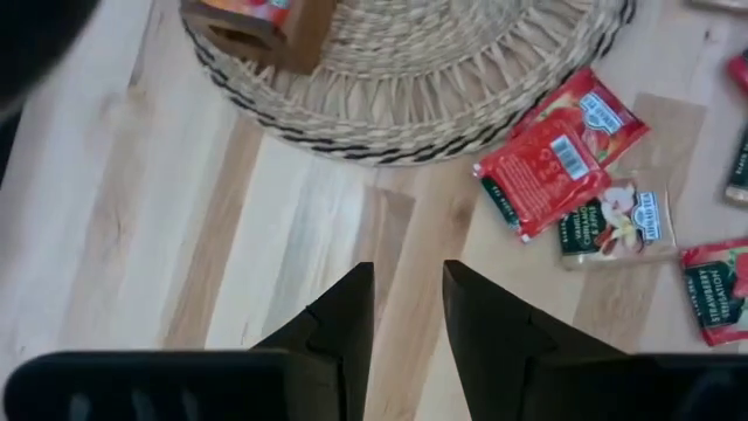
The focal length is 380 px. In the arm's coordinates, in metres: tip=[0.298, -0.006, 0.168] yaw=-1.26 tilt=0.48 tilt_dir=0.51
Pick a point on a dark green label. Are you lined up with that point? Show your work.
Dark green label: at (710, 278)
Spot straight below the gripper: (415, 268)
Error right in the picture ≈ 0.198 m
Error up in the picture ≈ -0.008 m
Picture right, in the arm's axes = (cos(yaw), sin(yaw)) = (cos(-1.26), sin(-1.26)) = (0.306, -0.952)
Picture up, in the arm's axes = (-sin(yaw), cos(yaw)) = (0.952, 0.306)
Move = error right · picture right + error up · picture up = 0.198 · (0.306, -0.952) + (-0.008) · (0.952, 0.306) = (0.053, -0.191) m
Target = tip + move = (0.298, -0.006) + (0.053, -0.191) = (0.351, -0.197) m
Length of the move = √(0.053² + (-0.191)²) = 0.198 m
Lined up (within 0.02 m)? 0.198 ≥ 0.02, so no
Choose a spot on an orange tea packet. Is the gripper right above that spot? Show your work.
Orange tea packet: at (609, 128)
Spot straight below the gripper: (415, 268)
Error right in the picture ≈ 0.135 m
Error up in the picture ≈ 0.095 m
Picture right, in the arm's axes = (cos(yaw), sin(yaw)) = (cos(-1.26), sin(-1.26)) = (0.306, -0.952)
Picture up, in the arm's axes = (-sin(yaw), cos(yaw)) = (0.952, 0.306)
Move = error right · picture right + error up · picture up = 0.135 · (0.306, -0.952) + 0.095 · (0.952, 0.306) = (0.132, -0.099) m
Target = tip + move = (0.298, -0.006) + (0.132, -0.099) = (0.430, -0.105) m
Length of the move = √(0.132² + (-0.099)²) = 0.165 m
Lined up (within 0.02 m)? 0.165 ≥ 0.02, so no
